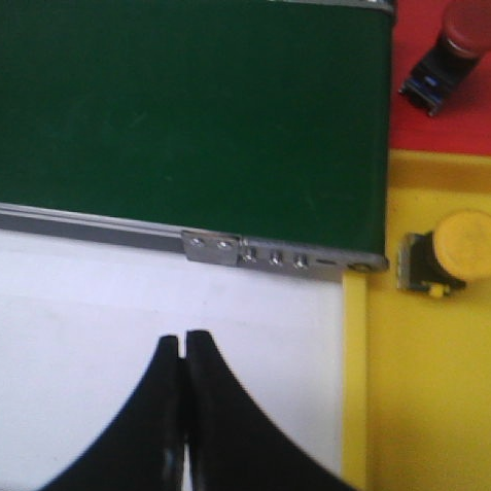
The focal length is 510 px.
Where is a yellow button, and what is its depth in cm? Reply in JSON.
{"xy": [470, 242], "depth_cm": 26.1}
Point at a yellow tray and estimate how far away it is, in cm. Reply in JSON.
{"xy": [436, 376], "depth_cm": 31.7}
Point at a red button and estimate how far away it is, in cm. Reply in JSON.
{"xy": [476, 25], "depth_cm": 29.2}
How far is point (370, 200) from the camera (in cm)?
27.8
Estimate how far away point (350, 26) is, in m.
0.305
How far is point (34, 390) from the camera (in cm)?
33.1
